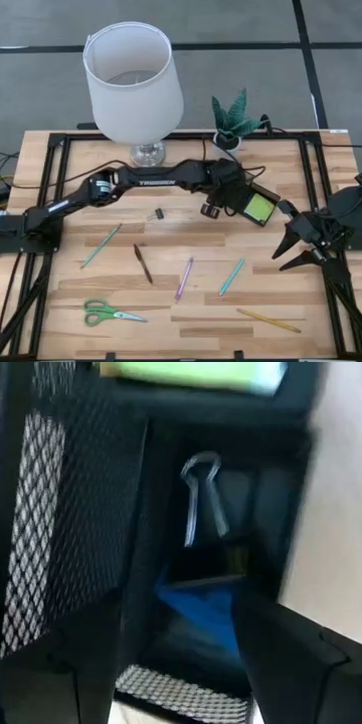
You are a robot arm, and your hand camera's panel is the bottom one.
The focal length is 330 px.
[request] Looking at the image, how far left or right of the fingertips is the blue eraser located at x=201, y=606? I need it in cm. Reply in plain English.
[reply] It comes to 1.0 centimetres to the right.
[request] Teleop check: in the wrist view, should I jog up or down to line up with the blue eraser located at x=201, y=606, and how far? I need it in cm. Reply in plain English.
[reply] That's 1.1 centimetres down, gripper frame.
[request] Sideways and up-down adjustment to point the claw at the silver-handled clip located at x=201, y=498? I need it in cm. Reply in plain English.
[reply] Roughly 1.1 centimetres to the right and 2.8 centimetres up.
[request] How far away along the pointing direction is the blue eraser located at x=201, y=606 from the gripper fingertips? I need it in cm. Reply in plain English.
[reply] About 1.6 centimetres, forward only.
[request] How much distance separates the camera from the silver-handled clip located at x=201, y=498? I need it in cm. Reply in plain English.
[reply] It's roughly 13.5 centimetres from the lens.
